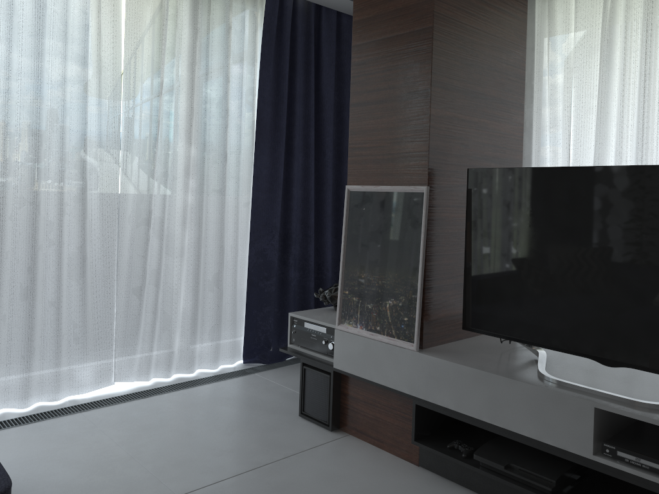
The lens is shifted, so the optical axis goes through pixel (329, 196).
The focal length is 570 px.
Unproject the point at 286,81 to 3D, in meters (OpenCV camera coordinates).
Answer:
(-0.30, -0.80, 3.97)

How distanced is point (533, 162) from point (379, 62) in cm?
151

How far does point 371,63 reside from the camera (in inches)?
107

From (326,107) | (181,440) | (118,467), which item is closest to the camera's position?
(118,467)

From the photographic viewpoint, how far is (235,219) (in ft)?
12.4

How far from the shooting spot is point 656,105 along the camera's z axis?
3.19 meters

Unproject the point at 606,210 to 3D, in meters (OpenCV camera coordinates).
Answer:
(0.99, 0.05, 2.04)

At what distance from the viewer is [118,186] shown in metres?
3.23

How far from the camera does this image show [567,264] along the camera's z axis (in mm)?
2137

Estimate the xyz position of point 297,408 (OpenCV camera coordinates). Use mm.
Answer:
(-175, 1145, 3061)

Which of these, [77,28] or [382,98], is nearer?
[382,98]

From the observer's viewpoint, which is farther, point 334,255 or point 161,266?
point 334,255

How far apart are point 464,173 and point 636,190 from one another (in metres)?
0.80

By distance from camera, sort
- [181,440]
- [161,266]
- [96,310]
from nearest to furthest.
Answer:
[181,440] → [96,310] → [161,266]

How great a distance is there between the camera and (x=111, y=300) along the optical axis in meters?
3.22

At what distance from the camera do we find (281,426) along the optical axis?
9.24 feet

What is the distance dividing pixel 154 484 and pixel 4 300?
1.30m

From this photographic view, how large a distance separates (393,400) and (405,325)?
1.21ft

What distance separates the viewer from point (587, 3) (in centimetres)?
346

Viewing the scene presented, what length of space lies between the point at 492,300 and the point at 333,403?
97 centimetres

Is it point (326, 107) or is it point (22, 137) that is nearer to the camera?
point (22, 137)

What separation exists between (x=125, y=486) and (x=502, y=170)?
1949 mm

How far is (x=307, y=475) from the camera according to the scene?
2.34 meters
